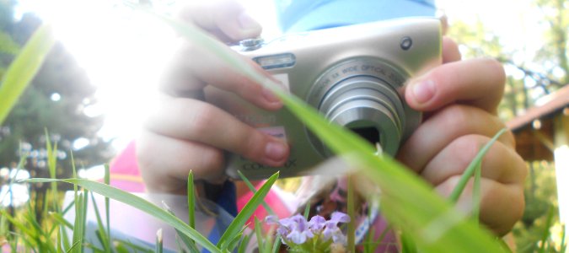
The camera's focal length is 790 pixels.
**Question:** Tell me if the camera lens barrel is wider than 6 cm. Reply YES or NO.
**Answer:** NO.

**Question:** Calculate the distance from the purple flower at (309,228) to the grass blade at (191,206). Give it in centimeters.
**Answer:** ~3.3 cm

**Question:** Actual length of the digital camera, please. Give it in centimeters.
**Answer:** That's around 9.7 cm.

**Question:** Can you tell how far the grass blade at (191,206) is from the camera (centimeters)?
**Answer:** The depth is 21.9 cm.

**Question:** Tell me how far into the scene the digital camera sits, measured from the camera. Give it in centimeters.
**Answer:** The camera is 30.7 cm from the digital camera.

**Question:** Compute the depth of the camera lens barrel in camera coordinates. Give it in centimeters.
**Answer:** About 28.6 cm.

